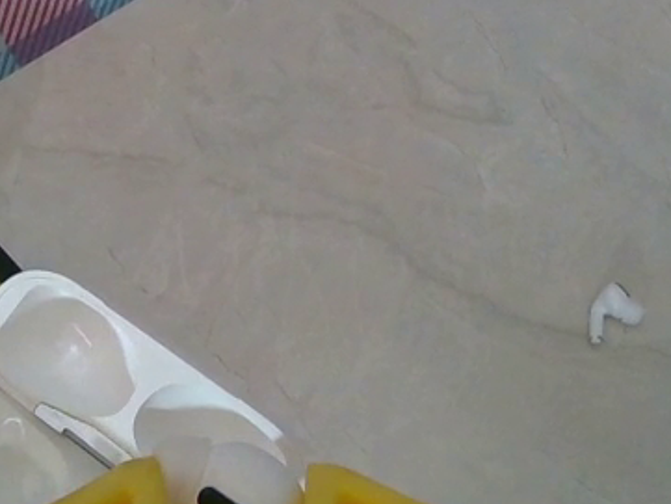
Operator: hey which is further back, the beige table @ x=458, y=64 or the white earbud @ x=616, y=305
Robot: The more distant is the beige table.
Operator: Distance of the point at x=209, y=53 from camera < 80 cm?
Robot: yes
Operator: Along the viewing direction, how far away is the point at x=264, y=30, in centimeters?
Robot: Maybe 56.9 cm.
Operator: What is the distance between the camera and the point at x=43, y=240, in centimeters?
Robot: That's 47.9 cm.
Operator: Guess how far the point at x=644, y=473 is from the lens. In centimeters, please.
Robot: 35.9 cm.
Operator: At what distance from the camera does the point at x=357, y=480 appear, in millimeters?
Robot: 86 mm.
